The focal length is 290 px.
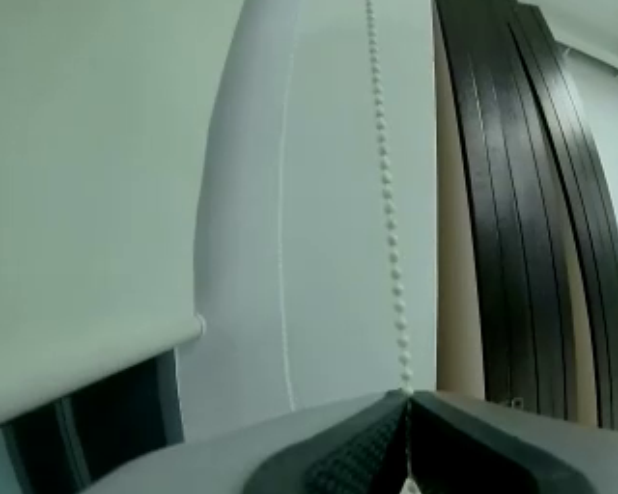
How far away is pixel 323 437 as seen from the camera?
0.240ft

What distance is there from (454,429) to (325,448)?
3.7 cm

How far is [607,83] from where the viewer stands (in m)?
1.222

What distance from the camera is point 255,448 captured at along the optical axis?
70 mm

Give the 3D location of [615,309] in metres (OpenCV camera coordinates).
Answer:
(0.566, 0.124, 0.345)

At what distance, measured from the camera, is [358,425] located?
0.078 m

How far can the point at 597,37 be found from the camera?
110.5 centimetres

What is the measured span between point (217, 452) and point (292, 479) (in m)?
0.024

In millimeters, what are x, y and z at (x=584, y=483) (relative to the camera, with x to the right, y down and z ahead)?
(51, 50, 31)

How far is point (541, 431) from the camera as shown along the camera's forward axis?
0.053 metres

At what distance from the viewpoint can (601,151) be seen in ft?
3.885

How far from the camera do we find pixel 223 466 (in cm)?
6.3

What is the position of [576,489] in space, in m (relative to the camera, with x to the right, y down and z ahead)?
(0.048, 0.050, 0.031)

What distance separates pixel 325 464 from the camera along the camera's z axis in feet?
0.208
